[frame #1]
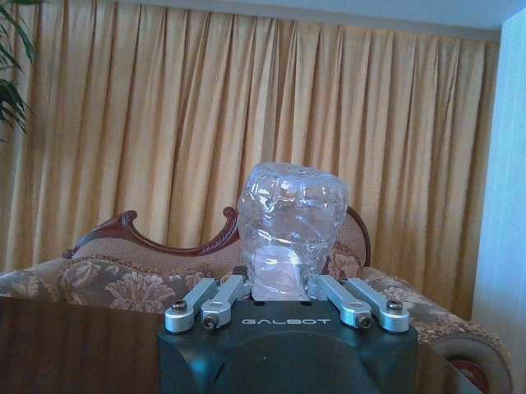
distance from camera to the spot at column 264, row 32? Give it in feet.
7.6
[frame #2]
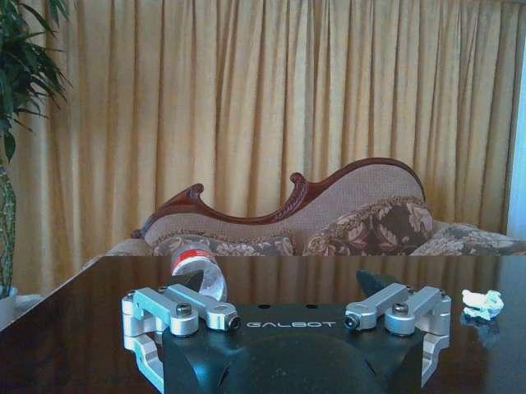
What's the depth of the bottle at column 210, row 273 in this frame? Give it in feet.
1.3
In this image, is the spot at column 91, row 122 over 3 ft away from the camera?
yes
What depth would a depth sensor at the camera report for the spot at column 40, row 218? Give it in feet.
7.0
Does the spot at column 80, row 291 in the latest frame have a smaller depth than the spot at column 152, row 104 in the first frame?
yes
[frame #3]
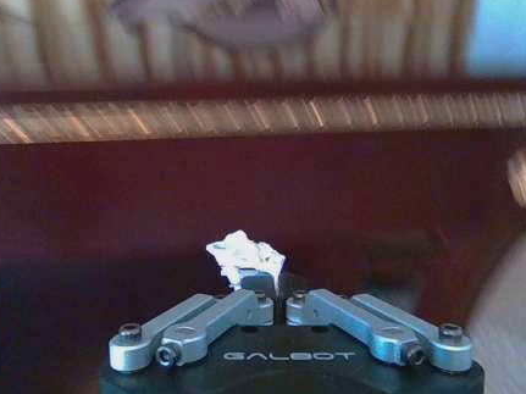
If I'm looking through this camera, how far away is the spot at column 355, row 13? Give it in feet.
7.9
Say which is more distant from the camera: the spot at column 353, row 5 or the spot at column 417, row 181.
spot at column 353, row 5
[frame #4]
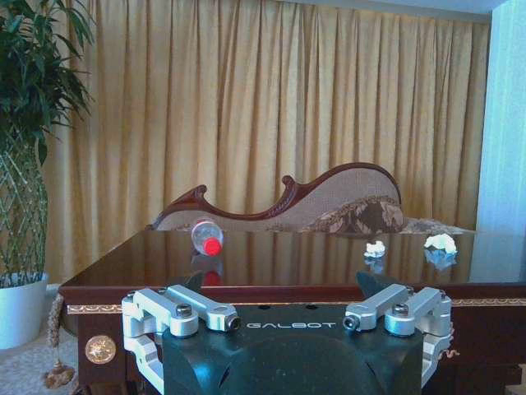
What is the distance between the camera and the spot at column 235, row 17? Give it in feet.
8.2
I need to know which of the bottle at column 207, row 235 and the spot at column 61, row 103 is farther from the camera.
spot at column 61, row 103
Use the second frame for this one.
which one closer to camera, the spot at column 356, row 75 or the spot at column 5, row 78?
spot at column 5, row 78
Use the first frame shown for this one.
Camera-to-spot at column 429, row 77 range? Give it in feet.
7.7
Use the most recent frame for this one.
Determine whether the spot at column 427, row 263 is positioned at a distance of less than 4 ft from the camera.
yes
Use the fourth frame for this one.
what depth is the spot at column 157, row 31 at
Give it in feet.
8.0
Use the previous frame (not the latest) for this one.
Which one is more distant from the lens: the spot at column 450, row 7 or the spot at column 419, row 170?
spot at column 450, row 7
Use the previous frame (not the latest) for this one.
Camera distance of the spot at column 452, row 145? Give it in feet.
1.3
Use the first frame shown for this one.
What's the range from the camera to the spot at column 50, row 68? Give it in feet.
7.5
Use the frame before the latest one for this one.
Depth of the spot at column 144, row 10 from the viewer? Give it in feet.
5.6
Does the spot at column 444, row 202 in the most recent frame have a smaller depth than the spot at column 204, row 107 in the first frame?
no
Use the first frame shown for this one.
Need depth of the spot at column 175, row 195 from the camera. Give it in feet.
7.7
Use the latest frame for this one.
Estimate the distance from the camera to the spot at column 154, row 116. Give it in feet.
8.1
